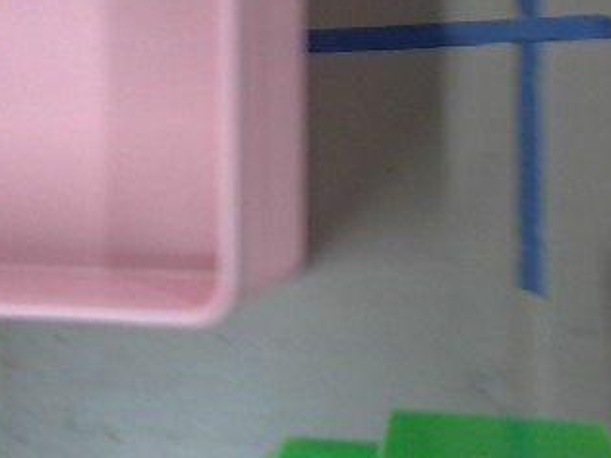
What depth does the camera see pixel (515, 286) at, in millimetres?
358 mm
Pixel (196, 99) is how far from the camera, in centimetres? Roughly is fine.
39 cm
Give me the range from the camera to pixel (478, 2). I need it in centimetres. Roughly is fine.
36 cm
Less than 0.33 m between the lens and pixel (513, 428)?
yes
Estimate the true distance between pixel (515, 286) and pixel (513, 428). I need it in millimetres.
208 mm
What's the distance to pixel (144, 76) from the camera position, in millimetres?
402 mm
